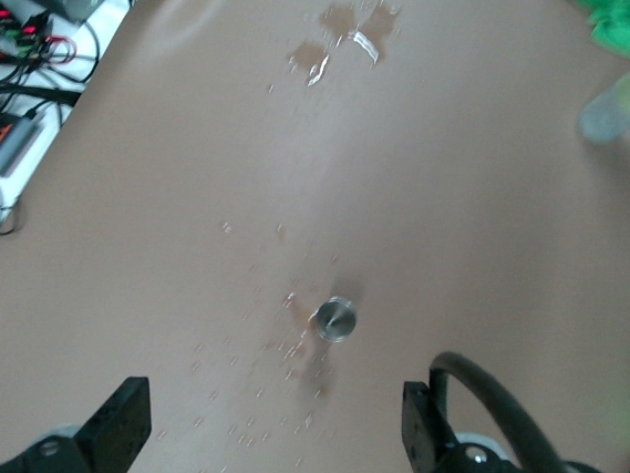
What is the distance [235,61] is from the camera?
70.7 centimetres

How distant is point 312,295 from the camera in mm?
620

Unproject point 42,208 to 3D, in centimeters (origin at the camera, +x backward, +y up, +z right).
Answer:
(-61.0, 4.0, -39.6)

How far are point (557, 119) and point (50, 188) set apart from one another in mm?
828

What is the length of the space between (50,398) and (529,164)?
31.25 inches

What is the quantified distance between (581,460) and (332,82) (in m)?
0.673

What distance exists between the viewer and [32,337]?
563 mm

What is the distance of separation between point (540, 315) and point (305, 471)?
1.346 feet

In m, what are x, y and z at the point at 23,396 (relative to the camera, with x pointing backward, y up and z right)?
(-0.543, -0.208, -0.380)

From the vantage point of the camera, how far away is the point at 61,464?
3.77 inches

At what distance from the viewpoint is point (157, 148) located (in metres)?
0.652

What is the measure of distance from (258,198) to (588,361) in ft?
1.791

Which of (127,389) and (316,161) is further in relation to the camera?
(316,161)

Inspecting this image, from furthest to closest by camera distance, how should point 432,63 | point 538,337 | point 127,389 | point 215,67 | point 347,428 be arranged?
1. point 432,63
2. point 215,67
3. point 538,337
4. point 347,428
5. point 127,389

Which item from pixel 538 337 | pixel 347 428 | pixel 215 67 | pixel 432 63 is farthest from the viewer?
pixel 432 63

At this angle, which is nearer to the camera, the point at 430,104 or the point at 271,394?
the point at 271,394

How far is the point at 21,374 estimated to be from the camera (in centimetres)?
54.9

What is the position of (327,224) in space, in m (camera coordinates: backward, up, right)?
(-0.651, 0.018, 0.018)

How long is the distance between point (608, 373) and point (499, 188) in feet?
1.034

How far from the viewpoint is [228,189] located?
64.8 centimetres

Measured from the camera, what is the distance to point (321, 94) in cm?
71.0

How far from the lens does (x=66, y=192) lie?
0.620m

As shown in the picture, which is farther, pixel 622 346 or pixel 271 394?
pixel 622 346
